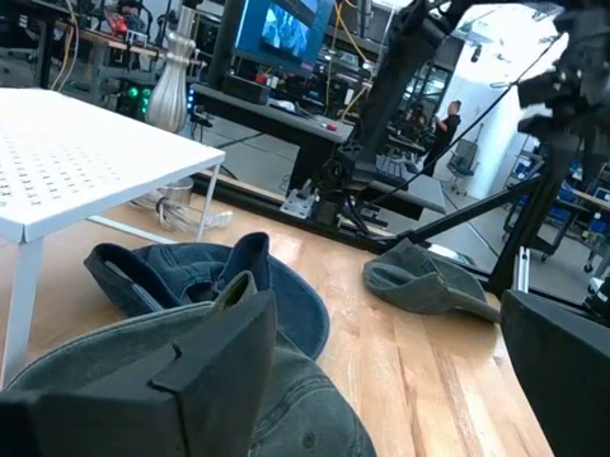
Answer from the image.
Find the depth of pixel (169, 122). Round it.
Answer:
26 in
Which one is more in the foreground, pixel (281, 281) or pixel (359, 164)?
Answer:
pixel (281, 281)
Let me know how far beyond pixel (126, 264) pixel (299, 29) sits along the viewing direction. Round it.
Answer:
43 in
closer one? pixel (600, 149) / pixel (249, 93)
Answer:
pixel (600, 149)
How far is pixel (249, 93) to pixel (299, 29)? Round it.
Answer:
17 in
